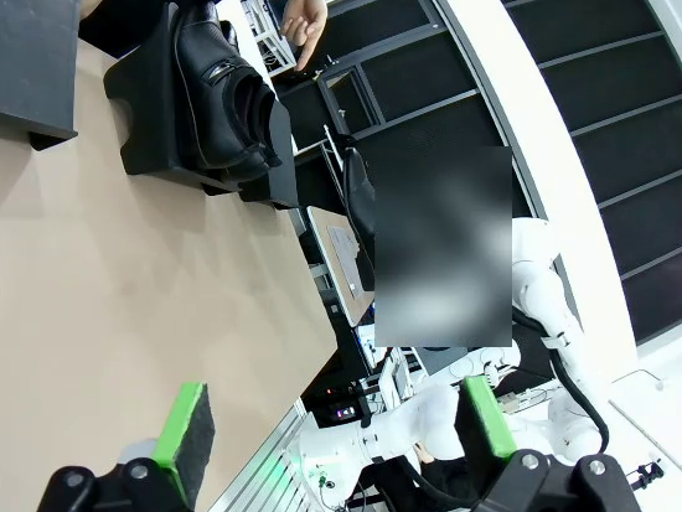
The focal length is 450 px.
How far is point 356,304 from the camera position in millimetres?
2348

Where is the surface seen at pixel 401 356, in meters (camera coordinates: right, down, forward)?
(0.414, 0.688, 3.014)

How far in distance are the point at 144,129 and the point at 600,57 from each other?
516.1 centimetres

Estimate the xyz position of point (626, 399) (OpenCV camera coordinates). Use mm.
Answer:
(2736, 1358, 3534)

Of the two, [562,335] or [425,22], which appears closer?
[562,335]

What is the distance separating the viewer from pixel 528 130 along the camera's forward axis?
4269 mm

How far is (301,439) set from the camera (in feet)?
3.260

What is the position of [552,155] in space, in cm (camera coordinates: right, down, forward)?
(217.8, -104.2, 421.1)

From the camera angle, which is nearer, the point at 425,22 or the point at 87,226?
the point at 87,226

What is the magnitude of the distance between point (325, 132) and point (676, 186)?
4215 millimetres

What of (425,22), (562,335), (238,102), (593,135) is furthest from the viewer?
(425,22)

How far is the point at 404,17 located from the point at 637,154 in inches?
124.12

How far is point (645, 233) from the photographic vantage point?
397.4 cm

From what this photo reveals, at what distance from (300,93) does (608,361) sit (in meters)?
4.825

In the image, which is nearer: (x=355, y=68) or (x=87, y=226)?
(x=87, y=226)

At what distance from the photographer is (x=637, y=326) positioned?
3.990 meters

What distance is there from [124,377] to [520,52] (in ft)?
16.539

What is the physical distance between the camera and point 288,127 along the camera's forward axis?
105.3 cm

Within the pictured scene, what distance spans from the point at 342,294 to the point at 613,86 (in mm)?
4103

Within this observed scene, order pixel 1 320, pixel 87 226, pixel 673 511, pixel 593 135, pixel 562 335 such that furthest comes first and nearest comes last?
pixel 593 135
pixel 673 511
pixel 562 335
pixel 87 226
pixel 1 320

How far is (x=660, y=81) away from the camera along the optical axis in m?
3.877

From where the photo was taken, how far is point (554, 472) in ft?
0.311

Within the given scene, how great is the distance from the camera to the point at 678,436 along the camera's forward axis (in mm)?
2799
